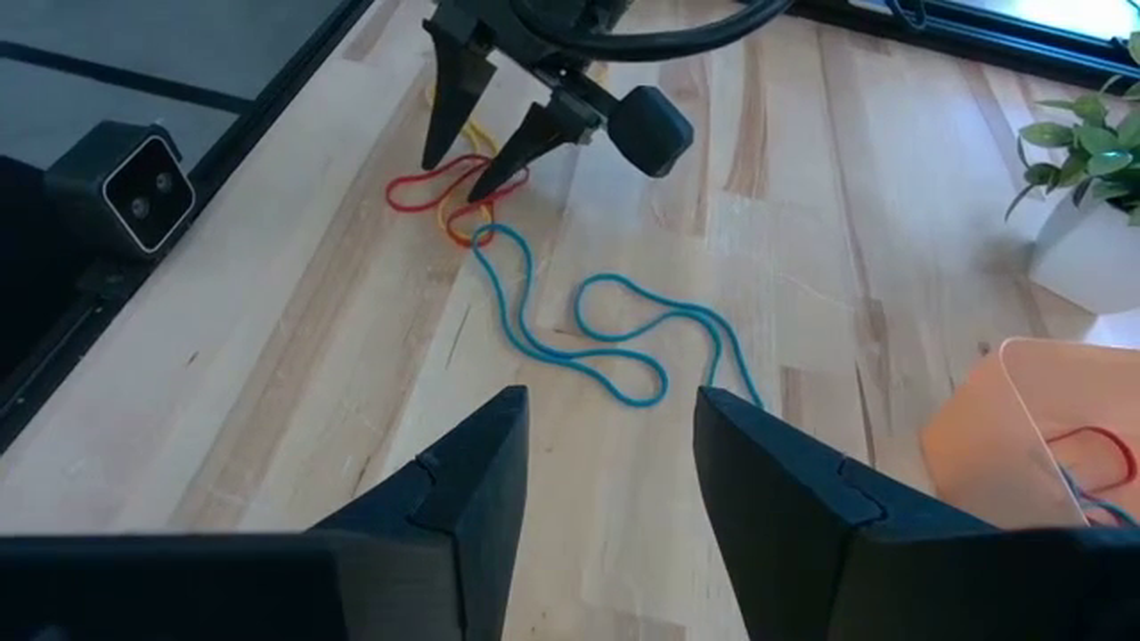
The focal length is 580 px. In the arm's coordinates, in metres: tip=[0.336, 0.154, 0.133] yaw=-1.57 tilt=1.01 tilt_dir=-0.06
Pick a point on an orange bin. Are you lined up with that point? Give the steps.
Orange bin: at (1016, 442)
Where the gripper would land if lowered vertically: (559, 590)
Offset right in the image ≈ 0.180 m
Offset up in the image ≈ 0.049 m
Image right, in the arm's axes = (cos(yaw), sin(yaw)) = (cos(-1.57), sin(-1.57)) = (0.001, -1.000)
Image up, in the arm's axes = (-sin(yaw), cos(yaw)) = (1.000, 0.001)
Move = offset right · image right + offset up · image up = 0.180 · (0.001, -1.000) + 0.049 · (1.000, 0.001) = (0.049, -0.180) m
Target = tip + move = (0.336, 0.154) + (0.049, -0.180) = (0.385, -0.026) m
Length of the move = √(0.049² + (-0.180)²) = 0.187 m
Lined up (within 0.02 m)? 0.187 ≥ 0.02, so no
